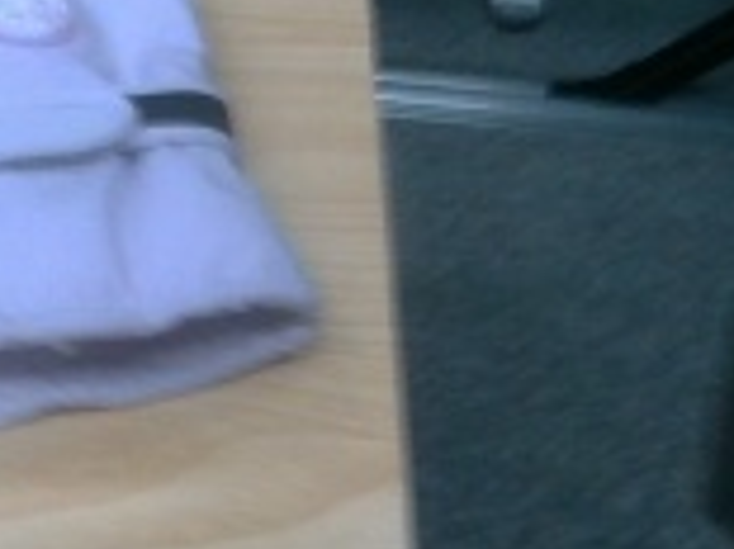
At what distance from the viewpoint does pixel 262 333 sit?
9.05 inches

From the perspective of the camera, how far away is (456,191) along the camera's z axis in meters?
1.242

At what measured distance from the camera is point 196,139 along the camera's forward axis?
243mm

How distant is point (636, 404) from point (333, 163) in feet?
2.718

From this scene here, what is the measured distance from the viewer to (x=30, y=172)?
8.91 inches

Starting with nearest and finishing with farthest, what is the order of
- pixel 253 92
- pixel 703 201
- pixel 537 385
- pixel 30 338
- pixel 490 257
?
pixel 30 338, pixel 253 92, pixel 537 385, pixel 490 257, pixel 703 201

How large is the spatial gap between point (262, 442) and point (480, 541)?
2.435ft

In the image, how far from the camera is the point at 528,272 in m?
1.167

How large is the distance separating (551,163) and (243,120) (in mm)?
1034

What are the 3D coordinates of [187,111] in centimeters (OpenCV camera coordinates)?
(-4.4, -4.0, 24.9)

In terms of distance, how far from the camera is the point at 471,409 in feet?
3.367

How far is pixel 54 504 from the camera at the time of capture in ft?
0.672

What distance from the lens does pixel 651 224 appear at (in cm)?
124.9

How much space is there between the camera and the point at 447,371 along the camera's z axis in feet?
3.456

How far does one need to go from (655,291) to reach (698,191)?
7.52 inches

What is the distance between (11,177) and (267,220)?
59 millimetres

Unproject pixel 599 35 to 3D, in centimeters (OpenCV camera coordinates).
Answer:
(31.5, -33.4, 151.5)

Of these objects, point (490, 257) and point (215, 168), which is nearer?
point (215, 168)

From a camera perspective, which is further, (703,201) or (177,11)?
(703,201)

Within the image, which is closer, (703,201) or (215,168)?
(215,168)

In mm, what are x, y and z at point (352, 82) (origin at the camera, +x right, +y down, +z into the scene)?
(-6, -59, 321)

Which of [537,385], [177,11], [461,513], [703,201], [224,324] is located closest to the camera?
[224,324]

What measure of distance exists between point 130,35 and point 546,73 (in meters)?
1.210
